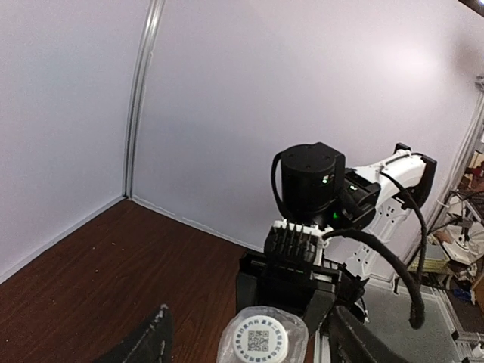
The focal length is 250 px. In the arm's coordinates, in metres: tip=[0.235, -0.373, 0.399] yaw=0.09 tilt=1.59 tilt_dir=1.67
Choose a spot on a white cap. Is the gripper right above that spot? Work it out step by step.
White cap: at (259, 340)
Going straight down, the gripper lands at: (237, 352)
Gap right in the image ≈ 0.011 m
Gap up in the image ≈ 0.006 m
Image right, in the arm's axes = (cos(yaw), sin(yaw)) = (cos(0.09), sin(0.09)) = (0.996, 0.090)
Image up, in the arm's axes = (-sin(yaw), cos(yaw)) = (-0.090, 0.996)
Move = gap right · image right + gap up · image up = 0.011 · (0.996, 0.090) + 0.006 · (-0.090, 0.996) = (0.010, 0.007) m
Target = tip + move = (0.235, -0.373) + (0.010, 0.007) = (0.245, -0.366) m
Length of the move = √(0.010² + 0.007²) = 0.012 m
Lined up (within 0.02 m)? 0.012 < 0.02, so yes
